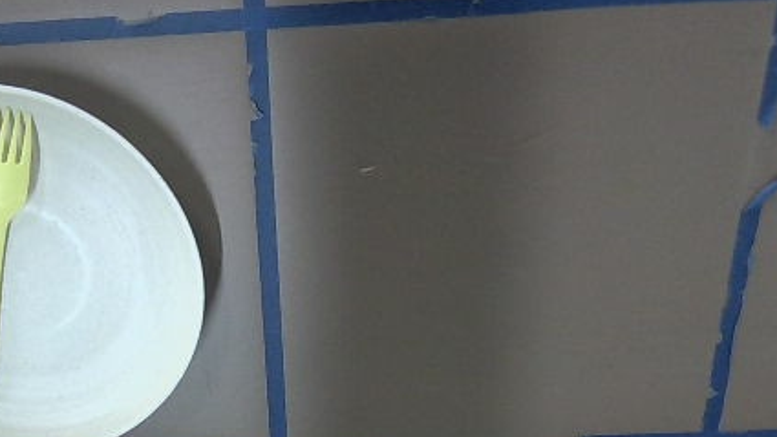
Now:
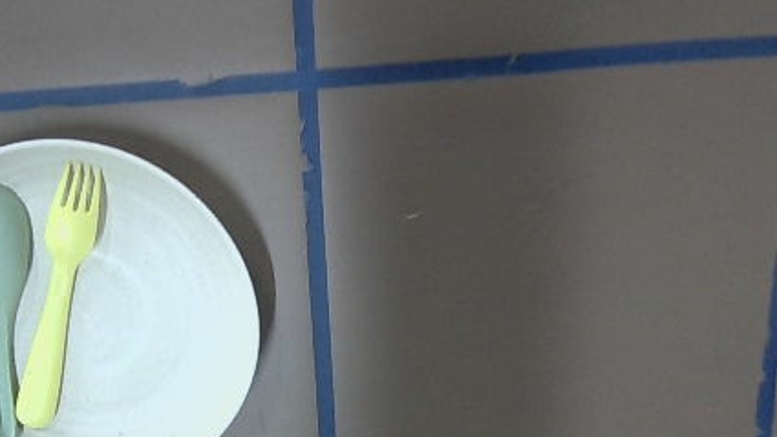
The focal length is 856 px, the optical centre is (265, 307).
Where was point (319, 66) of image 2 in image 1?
[268, 4]
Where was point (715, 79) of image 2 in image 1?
[687, 26]
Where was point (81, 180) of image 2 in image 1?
[10, 127]
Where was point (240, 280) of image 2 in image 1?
[183, 238]
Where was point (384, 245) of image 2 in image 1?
[337, 200]
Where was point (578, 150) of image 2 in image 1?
[542, 101]
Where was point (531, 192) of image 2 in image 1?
[491, 145]
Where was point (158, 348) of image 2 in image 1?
[98, 307]
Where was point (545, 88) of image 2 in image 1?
[509, 33]
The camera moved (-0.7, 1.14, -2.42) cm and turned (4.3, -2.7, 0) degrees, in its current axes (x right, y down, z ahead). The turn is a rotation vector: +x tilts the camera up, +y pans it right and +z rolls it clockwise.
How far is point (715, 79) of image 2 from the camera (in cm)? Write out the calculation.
In image 1: (687, 26)
Lens distortion: small
Corrected for the turn = (687, 26) rotated by (-4.3, 2.7, 0) degrees = (728, 90)
Disparity in x = 728 - 715 = 13 px
Pixels from centre = 728 - 265 = 463 px
Depth = (focal length × move right - pixels from centre × move ahead) / disparity = (856 × (-0.7) - 463 × (-2.42)) / 13 = (-599.2 - (-1120.46)) / 13 = 521.26 / 13 = 40.1 cm
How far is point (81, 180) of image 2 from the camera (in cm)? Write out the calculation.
In image 1: (10, 127)
Lens distortion: small
Corrected for the turn = (10, 127) rotated by (-4.3, 2.7, 0) degrees = (56, 195)
Disparity in x = 56 - 81 = -25 px
Pixels from centre = 56 - 265 = -209 px
Depth = (focal length × move right - pixels from centre × move ahead) / disparity = (856 × (-0.7) - (-209) × (-2.42)) / (-25) = (-599.2 - 505.78) / (-25) = -1104.98 / (-25) = 44.2 cm
